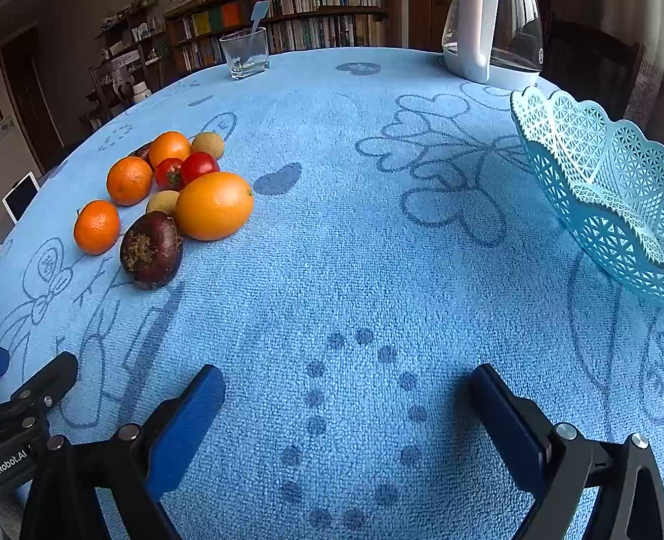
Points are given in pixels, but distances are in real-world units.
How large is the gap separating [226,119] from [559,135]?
12.05 inches

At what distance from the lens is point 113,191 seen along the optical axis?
18.4 centimetres

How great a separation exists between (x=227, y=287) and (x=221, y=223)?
0.035m

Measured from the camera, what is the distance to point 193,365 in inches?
4.51

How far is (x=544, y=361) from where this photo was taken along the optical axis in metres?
0.100

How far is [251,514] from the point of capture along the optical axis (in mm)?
74

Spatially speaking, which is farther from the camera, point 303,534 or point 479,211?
point 479,211

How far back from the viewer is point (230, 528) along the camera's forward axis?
0.231ft

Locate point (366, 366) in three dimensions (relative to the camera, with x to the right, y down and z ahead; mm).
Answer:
(13, 36, 110)

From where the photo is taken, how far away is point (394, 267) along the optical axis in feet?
0.454

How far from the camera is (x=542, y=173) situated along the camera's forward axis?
11.6cm

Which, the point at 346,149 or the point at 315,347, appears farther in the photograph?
the point at 346,149

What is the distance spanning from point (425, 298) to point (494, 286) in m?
0.035

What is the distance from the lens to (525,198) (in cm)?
16.2

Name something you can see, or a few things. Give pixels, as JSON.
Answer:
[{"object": "light blue lattice basket", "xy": [633, 202]}, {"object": "glass tumbler", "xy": [245, 54]}, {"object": "glass kettle", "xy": [492, 23]}]

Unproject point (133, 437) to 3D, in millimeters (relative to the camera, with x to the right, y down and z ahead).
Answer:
(-54, 44, 59)

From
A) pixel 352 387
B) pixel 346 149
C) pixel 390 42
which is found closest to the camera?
pixel 352 387

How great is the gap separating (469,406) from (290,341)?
74 mm
